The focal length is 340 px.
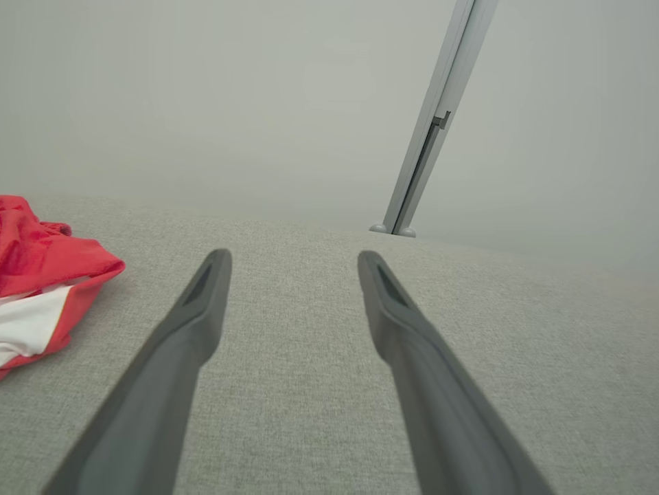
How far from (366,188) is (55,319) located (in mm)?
613

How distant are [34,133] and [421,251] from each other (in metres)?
0.77

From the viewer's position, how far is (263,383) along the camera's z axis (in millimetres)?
221

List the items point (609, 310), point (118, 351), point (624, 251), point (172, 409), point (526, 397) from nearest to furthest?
point (172, 409)
point (118, 351)
point (526, 397)
point (609, 310)
point (624, 251)

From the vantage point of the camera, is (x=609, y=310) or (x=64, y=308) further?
(x=609, y=310)

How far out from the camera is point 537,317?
0.35 m

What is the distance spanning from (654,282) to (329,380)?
57.6cm

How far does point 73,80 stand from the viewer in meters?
0.58

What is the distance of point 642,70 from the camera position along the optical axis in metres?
0.64

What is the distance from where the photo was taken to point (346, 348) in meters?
0.26

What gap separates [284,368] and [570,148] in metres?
0.77

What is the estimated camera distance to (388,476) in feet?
0.63

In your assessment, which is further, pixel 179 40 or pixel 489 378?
pixel 179 40

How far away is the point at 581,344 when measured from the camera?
0.33m

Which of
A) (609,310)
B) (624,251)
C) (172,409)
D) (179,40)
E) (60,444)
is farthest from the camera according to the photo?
(624,251)

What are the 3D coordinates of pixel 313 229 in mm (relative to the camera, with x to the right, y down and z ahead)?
(-20, -24, 437)

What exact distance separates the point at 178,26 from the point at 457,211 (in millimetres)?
668

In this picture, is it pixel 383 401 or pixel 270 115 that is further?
pixel 270 115

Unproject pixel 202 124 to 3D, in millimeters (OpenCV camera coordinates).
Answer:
(-248, -241, 637)

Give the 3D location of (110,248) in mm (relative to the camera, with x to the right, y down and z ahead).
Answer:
(-211, 1, 310)

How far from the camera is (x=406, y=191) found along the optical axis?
748 mm

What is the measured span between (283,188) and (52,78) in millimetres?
483

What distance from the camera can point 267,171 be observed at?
69.4cm
